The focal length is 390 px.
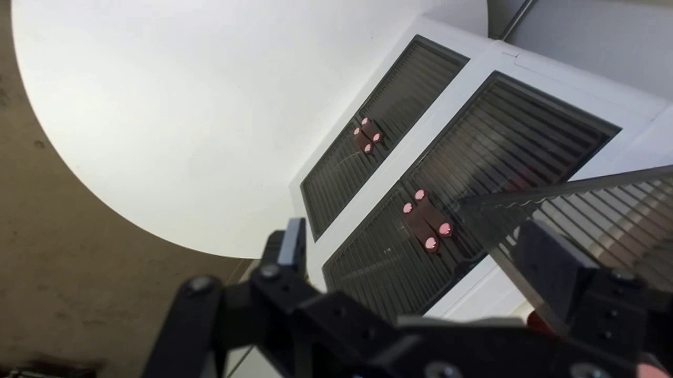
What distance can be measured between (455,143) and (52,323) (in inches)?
86.61

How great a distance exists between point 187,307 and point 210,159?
2.588ft

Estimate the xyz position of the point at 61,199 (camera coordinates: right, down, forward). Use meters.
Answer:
(-1.113, 0.041, 1.564)

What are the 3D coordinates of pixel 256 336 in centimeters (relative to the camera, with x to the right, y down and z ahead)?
(-2.4, 4.4, 11.4)

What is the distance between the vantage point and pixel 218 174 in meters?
0.87

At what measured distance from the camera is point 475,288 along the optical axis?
393 mm

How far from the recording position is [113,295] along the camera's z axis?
1874 millimetres

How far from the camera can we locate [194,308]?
3.88 inches

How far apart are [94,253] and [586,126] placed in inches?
75.79

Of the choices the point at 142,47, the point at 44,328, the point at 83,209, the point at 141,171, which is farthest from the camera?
the point at 44,328

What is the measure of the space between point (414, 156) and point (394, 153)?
5.2 cm

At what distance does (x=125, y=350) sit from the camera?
2099mm

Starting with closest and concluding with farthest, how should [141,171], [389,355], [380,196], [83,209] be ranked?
[389,355] → [380,196] → [141,171] → [83,209]

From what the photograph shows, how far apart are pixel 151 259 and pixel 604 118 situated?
187.0 cm

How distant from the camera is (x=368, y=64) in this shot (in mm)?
802

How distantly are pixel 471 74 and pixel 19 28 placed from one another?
2.438 feet

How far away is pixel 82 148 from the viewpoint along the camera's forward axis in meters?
0.78

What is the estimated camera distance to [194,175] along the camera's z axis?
858 mm

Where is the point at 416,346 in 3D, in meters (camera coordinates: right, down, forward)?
(0.016, 0.032, 0.078)

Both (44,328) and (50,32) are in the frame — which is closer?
(50,32)

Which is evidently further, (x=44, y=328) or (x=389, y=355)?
(x=44, y=328)

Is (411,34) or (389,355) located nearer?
(389,355)

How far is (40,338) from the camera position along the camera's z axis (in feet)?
6.33
